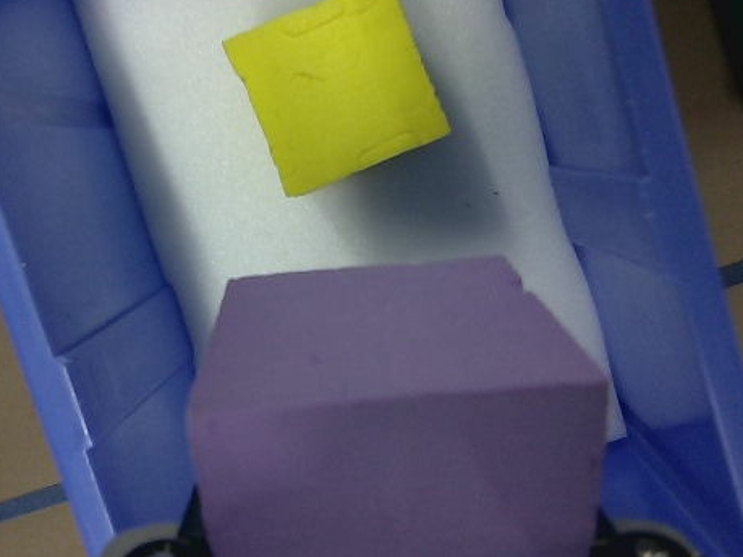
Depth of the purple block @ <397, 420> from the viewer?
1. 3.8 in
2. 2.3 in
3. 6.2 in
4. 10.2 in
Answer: 1
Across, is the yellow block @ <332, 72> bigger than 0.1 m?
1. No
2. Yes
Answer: 1
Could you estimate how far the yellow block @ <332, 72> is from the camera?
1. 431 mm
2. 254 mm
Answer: 2
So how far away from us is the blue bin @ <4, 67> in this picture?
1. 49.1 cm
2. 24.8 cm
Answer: 2
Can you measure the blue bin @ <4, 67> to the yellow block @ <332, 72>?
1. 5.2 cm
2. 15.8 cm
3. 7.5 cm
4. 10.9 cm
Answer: 4
